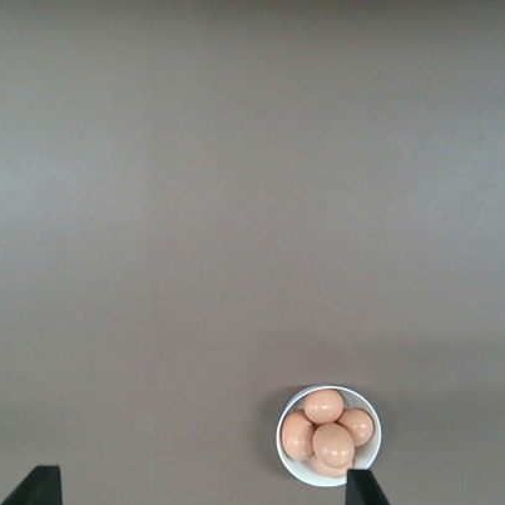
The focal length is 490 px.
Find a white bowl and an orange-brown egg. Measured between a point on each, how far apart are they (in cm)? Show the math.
White bowl: at (366, 454), depth ≈ 55.0 cm
Orange-brown egg: at (296, 429), depth ≈ 54.5 cm
Gap in the image plane ≈ 8.6 cm
Depth gap = 55.0 − 54.5 = 0.5 cm
Total distance = √(gap in the image plane² + depth gap²) = √(8.6² + 0.5²) = 8.6 cm
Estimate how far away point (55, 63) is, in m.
0.526
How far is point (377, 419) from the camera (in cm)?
55.7
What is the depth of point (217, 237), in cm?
55.5
